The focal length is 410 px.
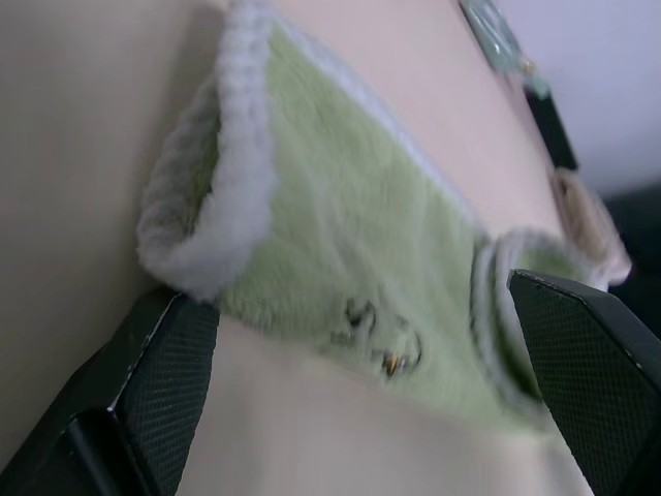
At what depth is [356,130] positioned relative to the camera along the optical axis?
145mm

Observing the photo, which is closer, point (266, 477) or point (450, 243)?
point (266, 477)

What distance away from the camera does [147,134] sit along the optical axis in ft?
0.30

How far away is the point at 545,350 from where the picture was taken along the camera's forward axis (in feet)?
0.28

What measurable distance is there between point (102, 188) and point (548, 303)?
95 mm

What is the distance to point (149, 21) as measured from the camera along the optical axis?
10.4cm

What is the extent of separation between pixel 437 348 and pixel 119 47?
135 mm

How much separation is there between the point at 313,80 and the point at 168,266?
80 mm

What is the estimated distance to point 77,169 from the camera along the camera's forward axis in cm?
8.1

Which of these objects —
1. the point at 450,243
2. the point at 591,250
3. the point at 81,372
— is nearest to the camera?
the point at 81,372

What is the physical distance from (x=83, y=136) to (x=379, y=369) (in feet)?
0.32

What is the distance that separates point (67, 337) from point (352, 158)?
0.327 ft

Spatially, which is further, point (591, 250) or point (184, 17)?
point (591, 250)

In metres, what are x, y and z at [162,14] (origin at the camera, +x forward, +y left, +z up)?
(0.108, 0.045, 0.063)

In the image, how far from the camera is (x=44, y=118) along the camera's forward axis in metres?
0.08

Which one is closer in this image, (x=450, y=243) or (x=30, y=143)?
(x=30, y=143)

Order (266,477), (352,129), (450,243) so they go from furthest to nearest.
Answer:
(450,243), (352,129), (266,477)

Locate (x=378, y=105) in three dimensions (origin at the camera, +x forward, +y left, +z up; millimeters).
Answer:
(164, -19, 58)

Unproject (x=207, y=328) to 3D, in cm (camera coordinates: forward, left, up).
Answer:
(8.3, 2.5, -1.6)

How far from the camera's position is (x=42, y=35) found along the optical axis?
8.4 centimetres

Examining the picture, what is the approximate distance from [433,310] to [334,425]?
67mm

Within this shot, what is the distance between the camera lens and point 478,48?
0.52 m

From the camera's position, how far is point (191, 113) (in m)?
0.09
